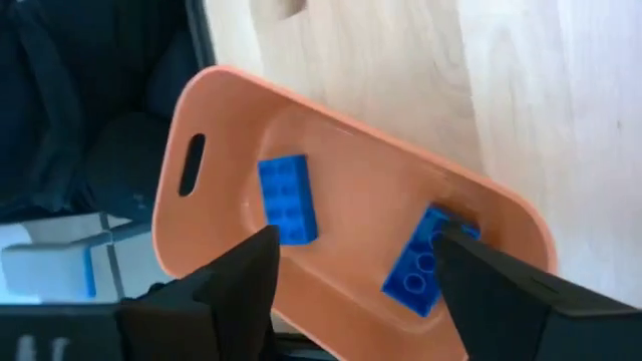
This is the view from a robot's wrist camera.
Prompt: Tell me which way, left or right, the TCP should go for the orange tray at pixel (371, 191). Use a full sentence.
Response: To grasp the orange tray at pixel (371, 191), the jaws have to slide right.

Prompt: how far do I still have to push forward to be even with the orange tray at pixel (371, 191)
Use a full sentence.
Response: The approach depth from the fingertips to the orange tray at pixel (371, 191) is about 0.117 m.

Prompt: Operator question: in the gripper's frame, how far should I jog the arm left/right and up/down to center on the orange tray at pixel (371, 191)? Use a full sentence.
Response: Aligning the claw with the orange tray at pixel (371, 191) in the tool frame takes 0.024 m right and 0.031 m down.

